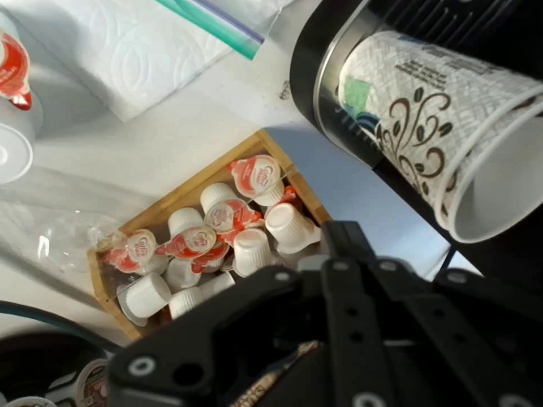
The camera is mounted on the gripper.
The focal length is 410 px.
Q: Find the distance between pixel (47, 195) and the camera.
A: 27.6 cm.
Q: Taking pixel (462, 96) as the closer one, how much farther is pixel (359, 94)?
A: 5.6 cm.
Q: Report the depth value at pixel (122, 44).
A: 23.5 cm.
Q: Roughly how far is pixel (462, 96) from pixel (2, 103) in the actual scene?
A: 22.4 cm.
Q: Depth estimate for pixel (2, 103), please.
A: 20.4 cm.
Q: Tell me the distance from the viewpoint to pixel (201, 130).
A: 29.8 cm.
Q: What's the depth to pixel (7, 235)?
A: 28.1 cm.
